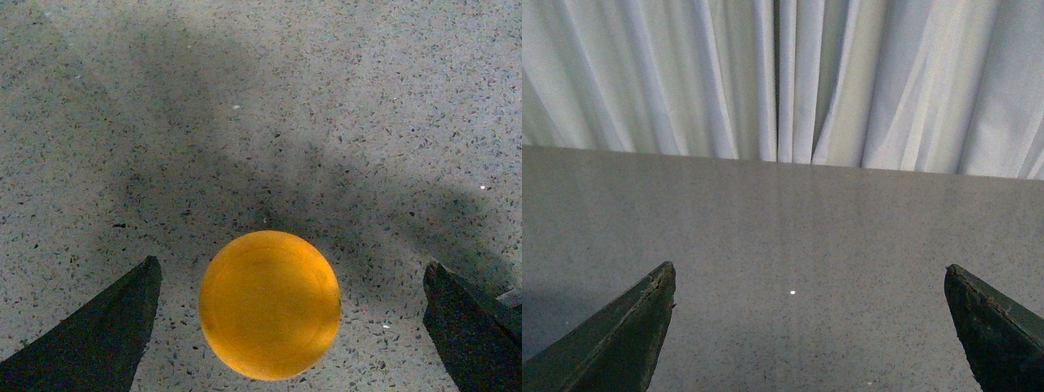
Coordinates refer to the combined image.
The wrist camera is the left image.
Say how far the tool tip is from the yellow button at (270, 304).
Around 1.9 cm
